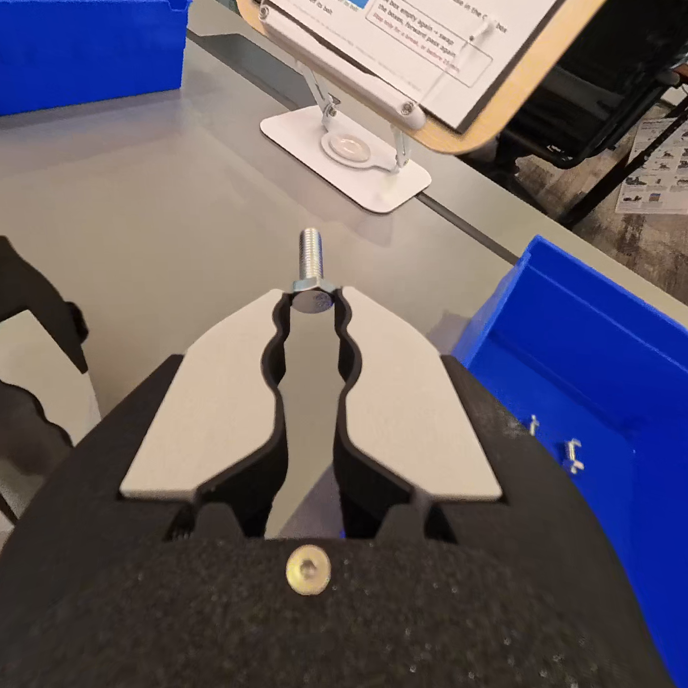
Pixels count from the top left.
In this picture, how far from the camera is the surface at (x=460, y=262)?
45.0 cm
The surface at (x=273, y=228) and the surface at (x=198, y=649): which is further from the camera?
the surface at (x=273, y=228)
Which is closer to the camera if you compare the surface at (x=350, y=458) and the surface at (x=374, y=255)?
the surface at (x=350, y=458)
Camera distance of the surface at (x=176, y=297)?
29.4 cm
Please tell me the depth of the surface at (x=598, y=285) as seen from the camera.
32.6 cm
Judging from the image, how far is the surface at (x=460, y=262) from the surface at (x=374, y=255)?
11.7 cm
